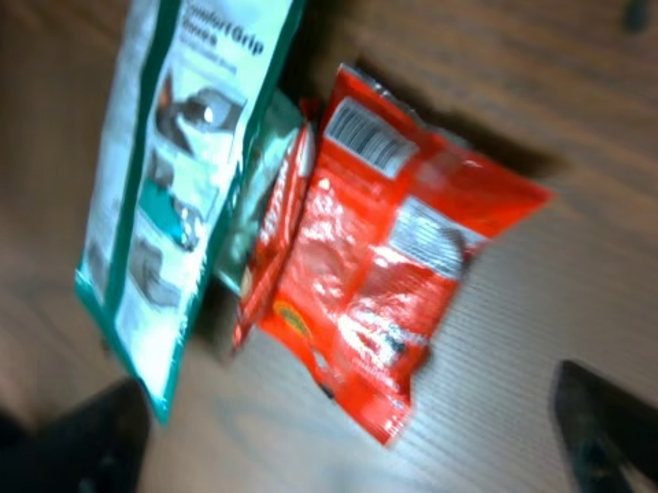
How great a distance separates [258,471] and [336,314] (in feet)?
0.593

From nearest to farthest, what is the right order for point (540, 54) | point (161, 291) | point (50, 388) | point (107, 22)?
point (540, 54) → point (161, 291) → point (107, 22) → point (50, 388)

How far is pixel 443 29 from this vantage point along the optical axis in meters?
0.200

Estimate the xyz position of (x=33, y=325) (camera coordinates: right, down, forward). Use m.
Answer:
(-0.260, 0.069, 0.395)

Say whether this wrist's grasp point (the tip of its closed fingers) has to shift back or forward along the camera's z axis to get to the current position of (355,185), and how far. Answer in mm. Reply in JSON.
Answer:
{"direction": "forward", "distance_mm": 107}

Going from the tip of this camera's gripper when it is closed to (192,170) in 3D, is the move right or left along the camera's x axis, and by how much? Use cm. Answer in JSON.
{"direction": "left", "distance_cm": 6.7}

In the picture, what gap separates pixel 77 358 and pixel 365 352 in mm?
285

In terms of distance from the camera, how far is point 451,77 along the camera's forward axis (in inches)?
8.05

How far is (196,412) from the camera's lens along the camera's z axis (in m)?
0.343

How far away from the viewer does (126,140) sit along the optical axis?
0.824 feet

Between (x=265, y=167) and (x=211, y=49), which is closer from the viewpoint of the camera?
(x=211, y=49)

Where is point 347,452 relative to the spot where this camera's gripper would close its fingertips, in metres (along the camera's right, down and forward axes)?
(0.010, 0.102, 0.199)

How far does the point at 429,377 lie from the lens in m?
0.254

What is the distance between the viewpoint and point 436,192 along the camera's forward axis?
188mm

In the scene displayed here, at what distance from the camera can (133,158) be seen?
0.248 m

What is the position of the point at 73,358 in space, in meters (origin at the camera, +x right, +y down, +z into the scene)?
(-0.219, 0.096, 0.385)

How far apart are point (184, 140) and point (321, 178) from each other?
6.7 centimetres

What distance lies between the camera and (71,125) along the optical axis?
0.306m

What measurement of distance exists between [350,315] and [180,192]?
0.341 feet

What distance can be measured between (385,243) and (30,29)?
0.281 meters

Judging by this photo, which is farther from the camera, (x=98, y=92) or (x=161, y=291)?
(x=98, y=92)

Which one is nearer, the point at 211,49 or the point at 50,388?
the point at 211,49

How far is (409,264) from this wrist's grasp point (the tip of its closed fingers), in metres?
0.116

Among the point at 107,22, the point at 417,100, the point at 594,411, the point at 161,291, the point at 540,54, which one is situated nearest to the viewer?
the point at 594,411

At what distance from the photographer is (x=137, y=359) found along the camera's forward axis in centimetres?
28.0

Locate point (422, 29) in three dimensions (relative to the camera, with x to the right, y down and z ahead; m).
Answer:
(0.044, -0.101, 0.204)
